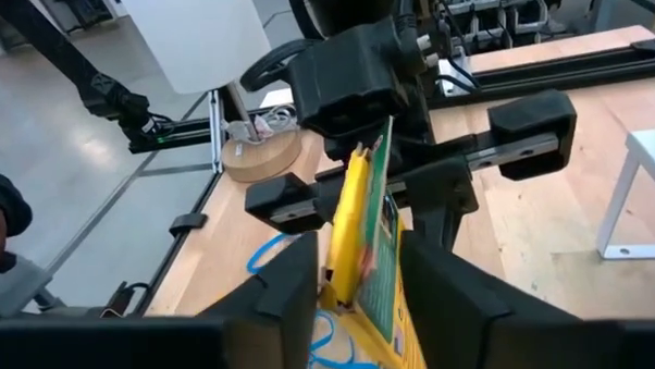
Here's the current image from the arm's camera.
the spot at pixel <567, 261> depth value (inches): 13.7
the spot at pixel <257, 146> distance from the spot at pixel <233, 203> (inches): 4.3
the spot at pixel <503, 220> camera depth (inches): 15.9
